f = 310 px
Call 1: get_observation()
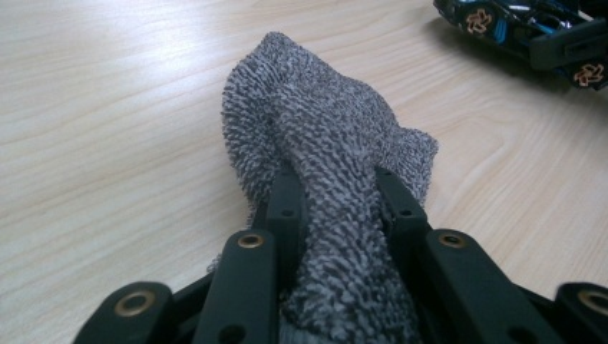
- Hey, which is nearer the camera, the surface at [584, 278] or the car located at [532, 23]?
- the surface at [584, 278]
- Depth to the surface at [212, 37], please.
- 20.1 centimetres
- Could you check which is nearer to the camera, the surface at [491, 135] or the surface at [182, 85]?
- the surface at [182, 85]
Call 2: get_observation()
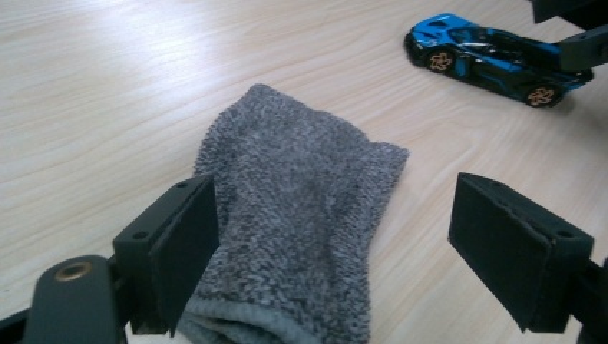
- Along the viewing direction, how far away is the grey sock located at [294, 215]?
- 11.7 centimetres
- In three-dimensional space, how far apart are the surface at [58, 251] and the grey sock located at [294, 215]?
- 11.4 centimetres
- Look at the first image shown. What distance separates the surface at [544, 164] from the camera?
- 20.0 centimetres
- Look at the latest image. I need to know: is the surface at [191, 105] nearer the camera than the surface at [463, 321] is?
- no
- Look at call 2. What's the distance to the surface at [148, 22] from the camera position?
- 25.0 centimetres
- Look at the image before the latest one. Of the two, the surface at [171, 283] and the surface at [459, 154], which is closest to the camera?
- the surface at [171, 283]
